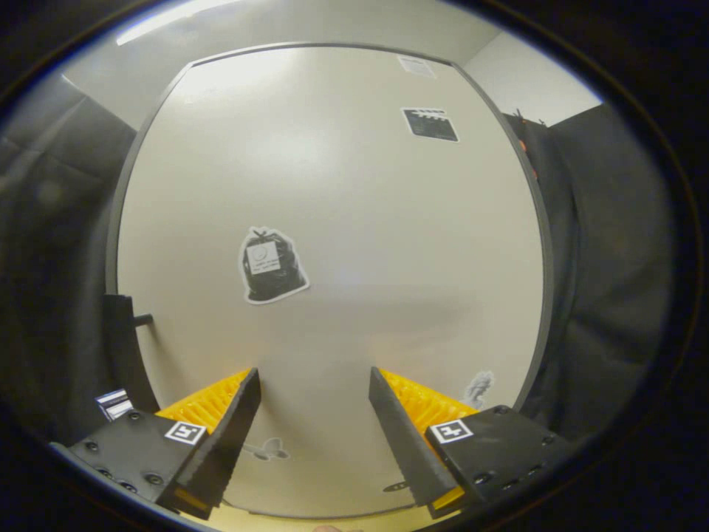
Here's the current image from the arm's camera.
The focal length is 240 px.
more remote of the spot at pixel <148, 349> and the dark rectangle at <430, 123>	The dark rectangle at <430, 123>
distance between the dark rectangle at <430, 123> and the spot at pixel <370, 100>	0.056 metres
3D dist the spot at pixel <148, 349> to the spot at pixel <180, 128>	0.230 metres
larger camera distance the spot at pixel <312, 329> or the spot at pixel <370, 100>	The spot at pixel <370, 100>
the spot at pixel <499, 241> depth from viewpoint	0.155 metres
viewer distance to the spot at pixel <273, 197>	0.145 metres
